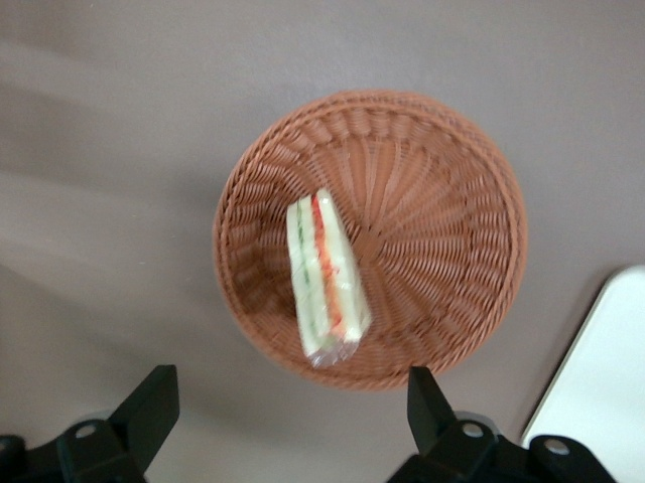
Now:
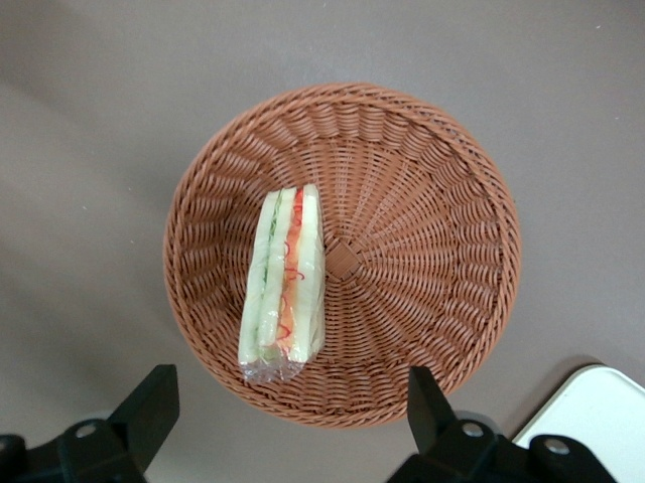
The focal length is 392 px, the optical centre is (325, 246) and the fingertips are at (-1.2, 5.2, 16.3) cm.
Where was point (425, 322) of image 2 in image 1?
[456, 275]
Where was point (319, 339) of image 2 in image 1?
[367, 316]
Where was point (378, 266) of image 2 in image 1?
[400, 240]
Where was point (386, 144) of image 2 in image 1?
[377, 135]
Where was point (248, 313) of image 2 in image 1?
[302, 313]
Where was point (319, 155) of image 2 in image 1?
[322, 161]
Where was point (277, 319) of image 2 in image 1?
[327, 311]
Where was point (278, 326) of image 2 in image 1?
[330, 317]
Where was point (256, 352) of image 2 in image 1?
[317, 343]
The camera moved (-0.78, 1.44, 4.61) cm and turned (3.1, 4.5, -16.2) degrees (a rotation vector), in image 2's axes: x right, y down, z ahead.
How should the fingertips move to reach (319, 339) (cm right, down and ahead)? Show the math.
Same point in image 1: (367, 316)
Lens distortion: small
Without the rotation = (367, 316) rotated by (-3.1, -4.5, 16.2) degrees = (312, 342)
Parallax in x = 312 - 319 = -7 px, too small to triangulate
Depth by eye ≈ 30.6 cm
Right of the camera = (x - centre x) * depth / focal length = (319 - 325) * 30.6 / 392 = -0.5 cm
Down from the camera = (y - centre y) * depth / focal length = (339 - 246) * 30.6 / 392 = 7.3 cm
Offset = (right, down, depth) - fingertips = (-0.5, 7.3, 30.6) - (-1.2, 5.2, 16.3) = (0.7, 2.1, 14.3) cm
Between the fingers? no
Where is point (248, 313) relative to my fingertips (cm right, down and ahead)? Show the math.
Same point in image 1: (302, 313)
Lens distortion: small
Without the rotation = (302, 313) rotated by (-3.1, -4.5, 16.2) degrees = (250, 322)
Parallax in y = 322 - 313 = 9 px, too small to triangulate
Depth by eye ≈ 27.2 cm
Right of the camera = (x - centre x) * depth / focal length = (248 - 325) * 27.2 / 392 = -5.3 cm
Down from the camera = (y - centre y) * depth / focal length = (313 - 246) * 27.2 / 392 = 4.6 cm
Offset = (right, down, depth) - fingertips = (-5.3, 4.6, 27.2) - (-1.2, 5.2, 16.3) = (-4.1, -0.6, 10.9) cm
Between the fingers? no
